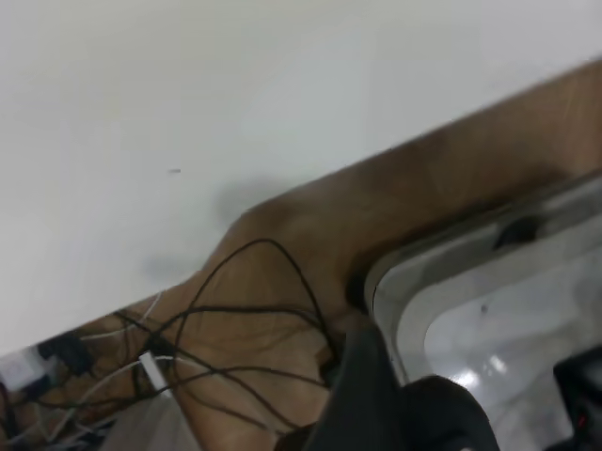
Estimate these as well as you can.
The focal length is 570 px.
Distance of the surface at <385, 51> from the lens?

Its depth is about 31.4 centimetres.

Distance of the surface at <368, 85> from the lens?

Its depth is about 31.4 centimetres.

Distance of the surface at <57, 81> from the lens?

Its depth is about 30.2 centimetres.

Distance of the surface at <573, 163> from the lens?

Its depth is about 46.9 centimetres.

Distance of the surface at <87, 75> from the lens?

Its depth is about 30.3 centimetres.

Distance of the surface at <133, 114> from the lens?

Its depth is about 30.5 centimetres.

